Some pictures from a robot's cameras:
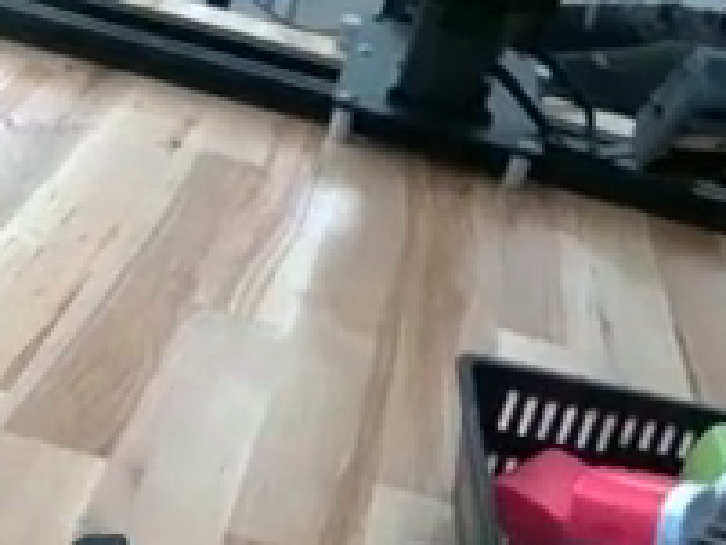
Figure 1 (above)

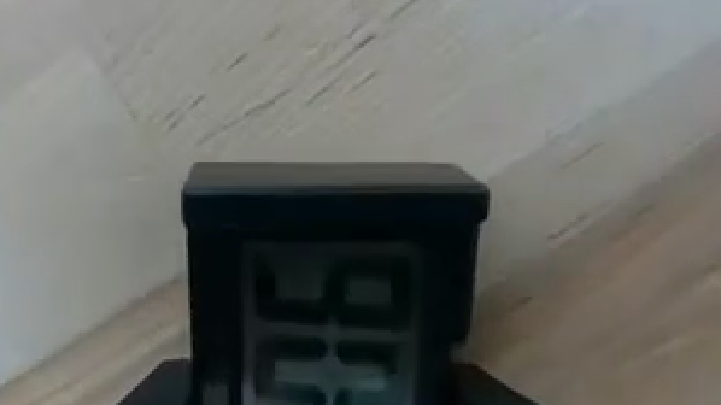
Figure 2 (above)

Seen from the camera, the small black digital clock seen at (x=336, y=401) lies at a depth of 94 mm.
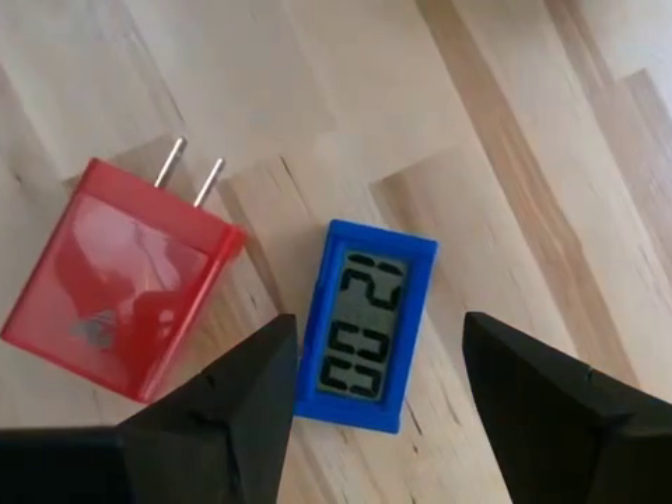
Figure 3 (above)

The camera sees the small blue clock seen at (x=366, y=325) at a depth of 134 mm.
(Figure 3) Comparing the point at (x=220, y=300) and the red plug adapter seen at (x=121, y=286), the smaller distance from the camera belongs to the red plug adapter seen at (x=121, y=286).
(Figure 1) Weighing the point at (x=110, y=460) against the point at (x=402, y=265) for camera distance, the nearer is the point at (x=110, y=460).
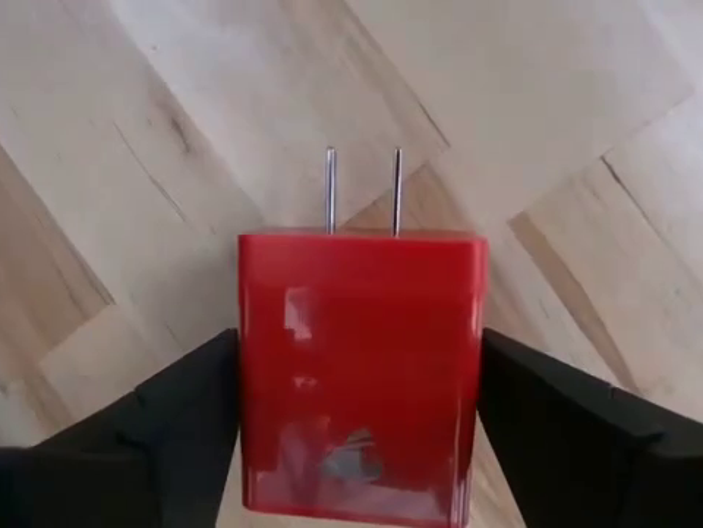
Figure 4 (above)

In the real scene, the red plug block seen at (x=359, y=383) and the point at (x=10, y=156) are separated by 89 mm, point to point.
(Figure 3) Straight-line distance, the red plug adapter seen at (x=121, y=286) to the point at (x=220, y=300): 36 mm.
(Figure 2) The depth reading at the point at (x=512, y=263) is 103 mm.
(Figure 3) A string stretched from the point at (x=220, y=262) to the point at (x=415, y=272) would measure 56 mm.
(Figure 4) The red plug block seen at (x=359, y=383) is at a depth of 81 mm.
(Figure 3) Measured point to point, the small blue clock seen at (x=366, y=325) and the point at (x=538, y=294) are 65 mm apart.
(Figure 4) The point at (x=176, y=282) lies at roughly 100 mm from the camera.
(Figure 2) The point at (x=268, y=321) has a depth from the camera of 92 mm.
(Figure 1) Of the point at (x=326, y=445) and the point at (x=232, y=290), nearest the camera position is the point at (x=326, y=445).
